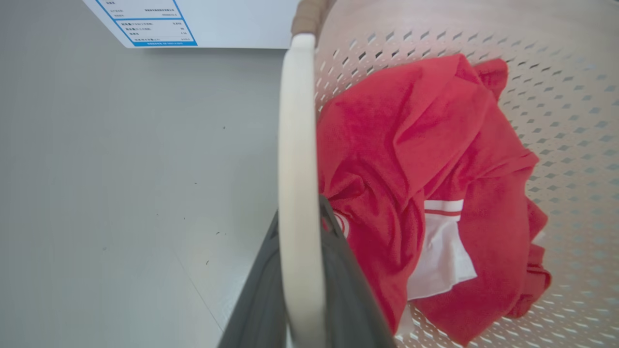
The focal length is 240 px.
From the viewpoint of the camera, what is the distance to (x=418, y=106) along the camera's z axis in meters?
0.15

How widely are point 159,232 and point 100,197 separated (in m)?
0.06

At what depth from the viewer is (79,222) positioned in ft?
0.67

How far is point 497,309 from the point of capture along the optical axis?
0.512ft

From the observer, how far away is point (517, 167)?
161 millimetres

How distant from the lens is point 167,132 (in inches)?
8.67

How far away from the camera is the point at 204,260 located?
0.21 meters

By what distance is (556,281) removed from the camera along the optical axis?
0.665 feet

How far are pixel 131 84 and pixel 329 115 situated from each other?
19.3 centimetres

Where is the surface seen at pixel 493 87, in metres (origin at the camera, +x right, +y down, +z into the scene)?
(0.149, -0.064, 0.186)

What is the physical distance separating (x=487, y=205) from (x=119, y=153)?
11.89 inches

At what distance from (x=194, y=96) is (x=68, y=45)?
12.9 centimetres

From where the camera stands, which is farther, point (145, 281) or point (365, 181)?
point (145, 281)

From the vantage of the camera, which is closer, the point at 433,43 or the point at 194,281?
the point at 433,43

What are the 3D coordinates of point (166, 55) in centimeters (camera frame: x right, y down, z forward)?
(-13.6, -10.8, 22.7)

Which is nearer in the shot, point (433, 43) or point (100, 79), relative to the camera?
point (433, 43)

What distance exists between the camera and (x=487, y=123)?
0.514ft

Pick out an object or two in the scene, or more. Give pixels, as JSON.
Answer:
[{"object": "blue-bordered label", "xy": [145, 24]}]
